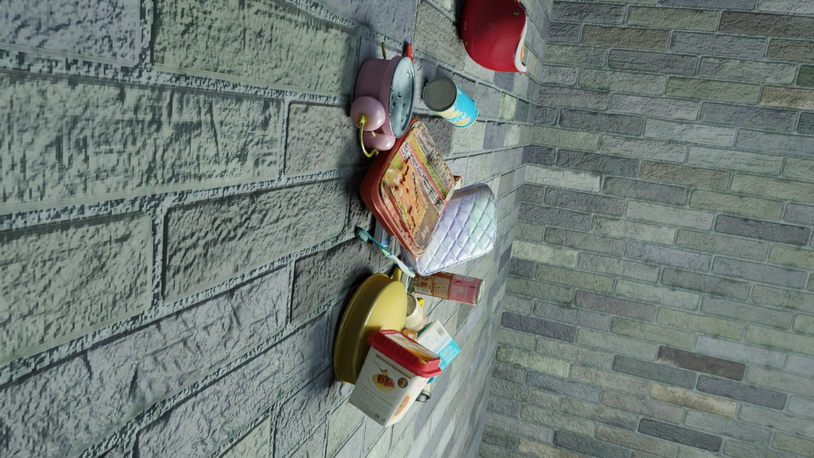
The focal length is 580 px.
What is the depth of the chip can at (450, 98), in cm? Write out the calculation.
Opposite edges: (425, 84), (476, 118)
Physical span across the view: about 12.8 cm
Span in pixels = sqrt((476 - 425)^2 + (118 - 84)^2) = 61 px
Distance = focal length * physical span / span in pixels = 580 * 12.8 / 61 = 121.7 cm
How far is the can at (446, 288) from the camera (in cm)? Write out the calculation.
Opposite edges: (412, 279), (482, 294)
Physical span across the view: about 15.2 cm
Span in pixels = sqrt((482 - 412)^2 + (294 - 279)^2) = 72 px
Distance = focal length * physical span / span in pixels = 580 * 15.2 / 72 = 122.4 cm
